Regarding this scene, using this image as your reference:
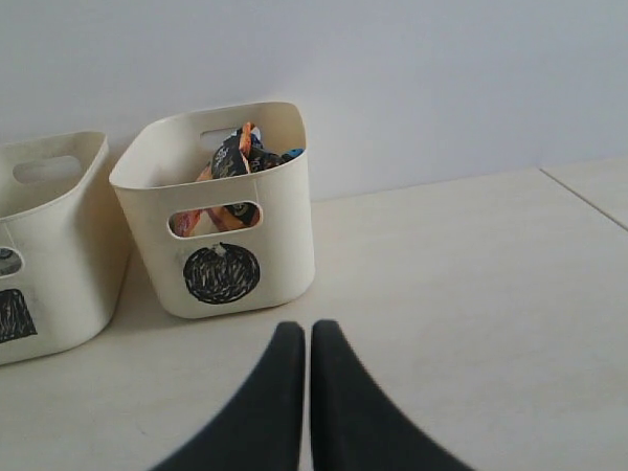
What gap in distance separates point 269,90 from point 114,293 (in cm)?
29.1

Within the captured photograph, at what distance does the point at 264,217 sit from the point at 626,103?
0.506 metres

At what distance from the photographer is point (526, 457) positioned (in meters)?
0.320

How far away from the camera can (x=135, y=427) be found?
0.385 metres

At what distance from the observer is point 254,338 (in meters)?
0.456

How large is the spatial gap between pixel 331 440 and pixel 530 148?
67.7 centimetres

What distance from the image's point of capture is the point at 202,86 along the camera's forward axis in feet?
2.004

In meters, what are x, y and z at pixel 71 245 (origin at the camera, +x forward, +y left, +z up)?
(0.443, 0.206, -0.008)

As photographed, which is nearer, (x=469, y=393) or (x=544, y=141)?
(x=469, y=393)

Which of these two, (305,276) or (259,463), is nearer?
(259,463)

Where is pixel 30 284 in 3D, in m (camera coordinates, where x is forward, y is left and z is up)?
(0.434, 0.236, -0.040)

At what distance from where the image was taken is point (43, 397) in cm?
42.8

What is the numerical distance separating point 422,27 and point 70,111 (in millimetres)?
427

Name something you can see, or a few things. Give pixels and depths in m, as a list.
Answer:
- circle bin [272,231]: 0.447 m

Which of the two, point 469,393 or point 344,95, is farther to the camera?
point 344,95

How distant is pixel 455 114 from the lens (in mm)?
645

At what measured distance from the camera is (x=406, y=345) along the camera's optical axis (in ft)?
1.381

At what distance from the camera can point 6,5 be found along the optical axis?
21.86 inches
